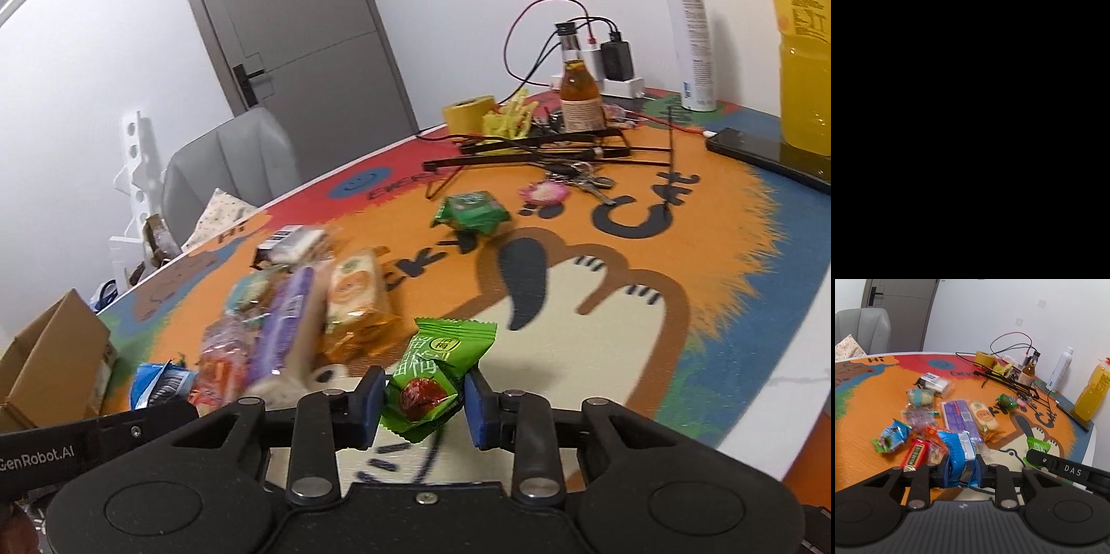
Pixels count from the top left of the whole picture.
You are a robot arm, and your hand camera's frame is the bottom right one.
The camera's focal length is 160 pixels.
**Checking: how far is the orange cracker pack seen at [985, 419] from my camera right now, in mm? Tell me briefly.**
The orange cracker pack seen at [985, 419] has a depth from the camera of 281 millimeters.

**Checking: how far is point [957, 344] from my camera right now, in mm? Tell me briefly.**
Point [957, 344] has a depth from the camera of 1341 millimeters.

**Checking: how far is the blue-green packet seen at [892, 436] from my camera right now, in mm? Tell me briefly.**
The blue-green packet seen at [892, 436] has a depth from the camera of 187 millimeters.

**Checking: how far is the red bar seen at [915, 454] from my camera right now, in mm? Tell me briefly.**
The red bar seen at [915, 454] has a depth from the camera of 184 millimeters.

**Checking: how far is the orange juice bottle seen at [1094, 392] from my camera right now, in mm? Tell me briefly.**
The orange juice bottle seen at [1094, 392] has a depth from the camera of 493 millimeters.

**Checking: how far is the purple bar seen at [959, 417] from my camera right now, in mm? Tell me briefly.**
The purple bar seen at [959, 417] has a depth from the camera of 256 millimeters.

